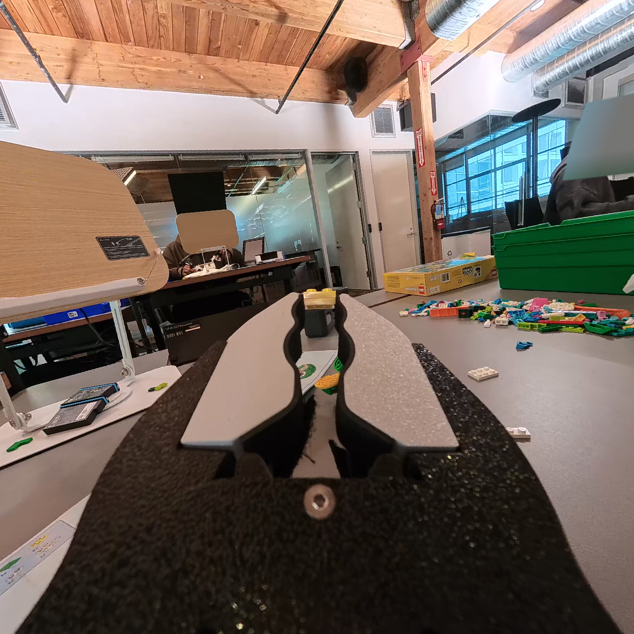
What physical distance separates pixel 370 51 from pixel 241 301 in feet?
13.782

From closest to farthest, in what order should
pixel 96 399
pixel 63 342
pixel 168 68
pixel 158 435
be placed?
pixel 158 435, pixel 96 399, pixel 63 342, pixel 168 68

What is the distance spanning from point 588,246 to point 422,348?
0.588 m

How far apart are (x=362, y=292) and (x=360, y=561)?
5.027m

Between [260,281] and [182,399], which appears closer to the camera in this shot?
[182,399]

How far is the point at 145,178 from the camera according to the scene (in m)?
3.368

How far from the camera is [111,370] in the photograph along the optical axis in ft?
1.816

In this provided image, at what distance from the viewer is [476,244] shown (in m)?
4.272

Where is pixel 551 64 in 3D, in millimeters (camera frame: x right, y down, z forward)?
(3455, -3718, 3918)

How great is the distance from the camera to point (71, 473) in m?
0.251

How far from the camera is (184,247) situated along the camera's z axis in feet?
5.260

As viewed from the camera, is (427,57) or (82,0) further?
(427,57)

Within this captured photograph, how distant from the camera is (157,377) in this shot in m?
0.452

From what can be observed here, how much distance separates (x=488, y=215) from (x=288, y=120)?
12.612 ft

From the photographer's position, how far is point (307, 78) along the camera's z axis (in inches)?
150.38

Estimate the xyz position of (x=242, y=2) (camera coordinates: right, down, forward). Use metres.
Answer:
(-0.652, -2.750, 2.328)

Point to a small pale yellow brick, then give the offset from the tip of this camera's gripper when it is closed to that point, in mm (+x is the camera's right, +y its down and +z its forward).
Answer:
(319, 299), offset (1, 1, -12)

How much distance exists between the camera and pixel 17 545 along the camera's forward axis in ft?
0.606
